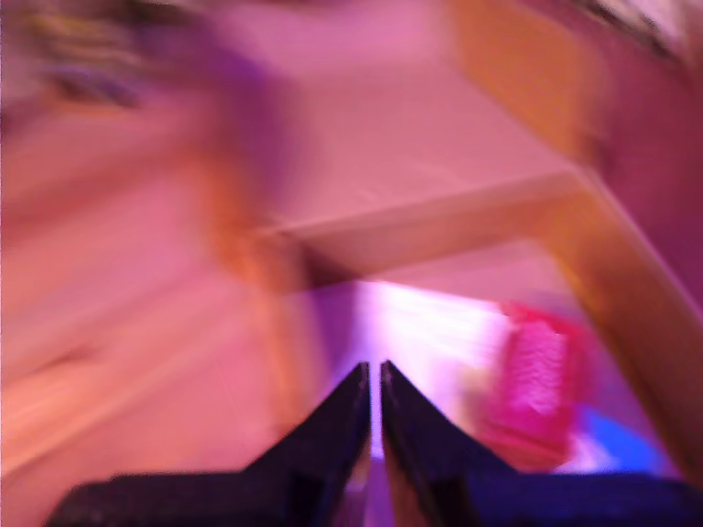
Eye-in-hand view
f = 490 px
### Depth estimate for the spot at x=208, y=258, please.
33.3 cm

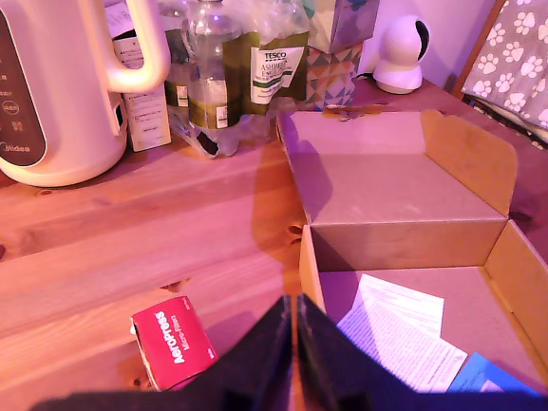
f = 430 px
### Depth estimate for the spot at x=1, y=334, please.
36.8 cm

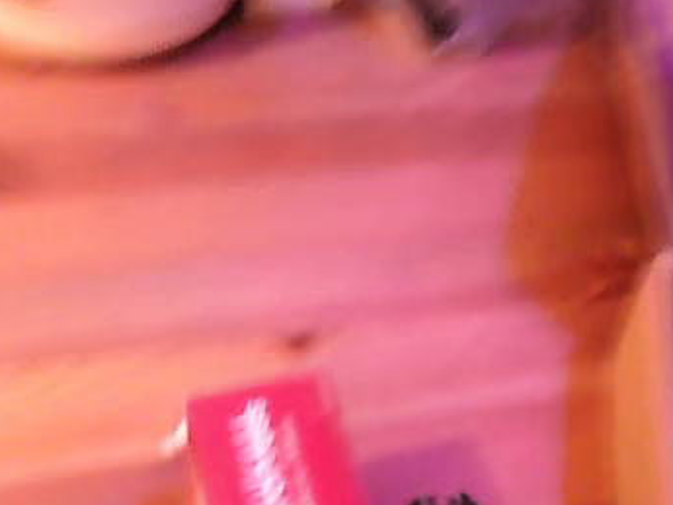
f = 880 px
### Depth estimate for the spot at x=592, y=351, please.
34.6 cm

